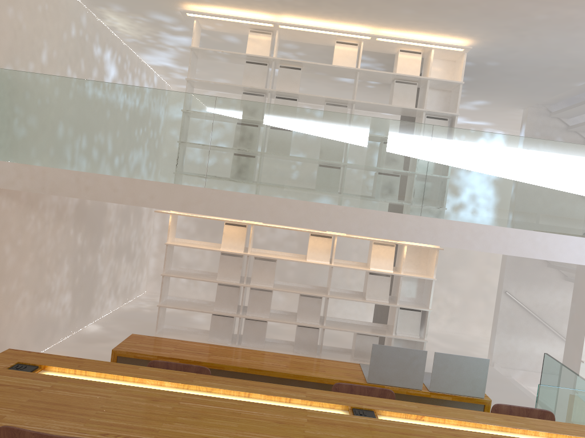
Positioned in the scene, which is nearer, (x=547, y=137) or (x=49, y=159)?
(x=49, y=159)

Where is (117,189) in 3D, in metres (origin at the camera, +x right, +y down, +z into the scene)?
(-1.42, -0.24, 4.13)

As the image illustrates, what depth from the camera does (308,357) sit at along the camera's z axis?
15.4 feet

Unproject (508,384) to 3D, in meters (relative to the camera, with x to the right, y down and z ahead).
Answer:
(2.88, 2.21, 6.77)

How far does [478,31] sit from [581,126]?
10.6ft

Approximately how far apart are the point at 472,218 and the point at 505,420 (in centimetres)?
228

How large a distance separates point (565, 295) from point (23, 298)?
7197 millimetres

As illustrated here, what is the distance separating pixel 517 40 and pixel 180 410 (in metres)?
4.73

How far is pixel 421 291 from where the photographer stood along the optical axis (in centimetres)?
564

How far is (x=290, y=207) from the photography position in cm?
412

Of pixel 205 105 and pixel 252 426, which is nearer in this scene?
pixel 252 426

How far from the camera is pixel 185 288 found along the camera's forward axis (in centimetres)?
953

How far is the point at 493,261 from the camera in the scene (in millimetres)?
9464

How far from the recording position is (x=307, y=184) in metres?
4.22

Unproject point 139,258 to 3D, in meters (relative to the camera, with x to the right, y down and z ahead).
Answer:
(-2.68, 0.69, 8.89)

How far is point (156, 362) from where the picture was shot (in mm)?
3037

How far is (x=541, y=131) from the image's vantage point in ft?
24.5

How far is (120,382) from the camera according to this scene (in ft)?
6.94

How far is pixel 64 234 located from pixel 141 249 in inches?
123

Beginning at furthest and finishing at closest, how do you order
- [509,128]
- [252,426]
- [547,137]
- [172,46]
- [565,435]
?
[509,128] → [547,137] → [172,46] → [565,435] → [252,426]

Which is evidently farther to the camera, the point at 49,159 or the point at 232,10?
the point at 232,10

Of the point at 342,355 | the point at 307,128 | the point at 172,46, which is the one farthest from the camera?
the point at 172,46

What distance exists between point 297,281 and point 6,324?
17.8 ft
